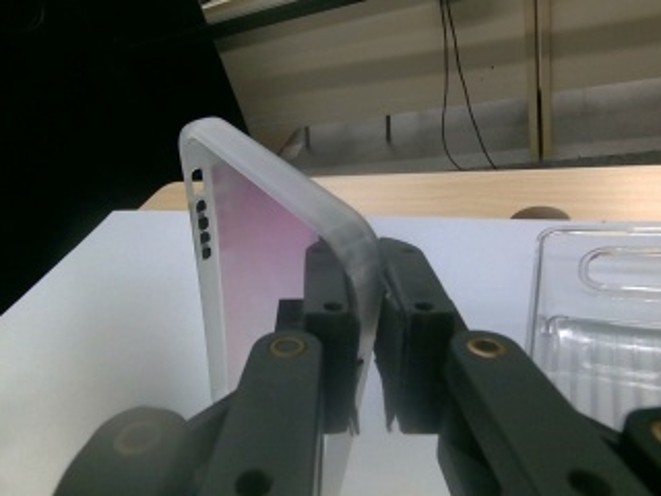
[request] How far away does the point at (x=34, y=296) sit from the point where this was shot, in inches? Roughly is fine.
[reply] 20 in
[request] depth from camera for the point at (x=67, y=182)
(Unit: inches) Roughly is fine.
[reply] 45 in
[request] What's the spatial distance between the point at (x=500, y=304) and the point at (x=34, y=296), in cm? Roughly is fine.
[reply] 51 cm
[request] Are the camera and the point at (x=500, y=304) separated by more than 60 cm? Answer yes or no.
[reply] No
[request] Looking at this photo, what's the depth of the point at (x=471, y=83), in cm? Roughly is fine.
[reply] 141 cm
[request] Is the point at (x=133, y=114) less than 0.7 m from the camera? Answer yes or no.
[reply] No
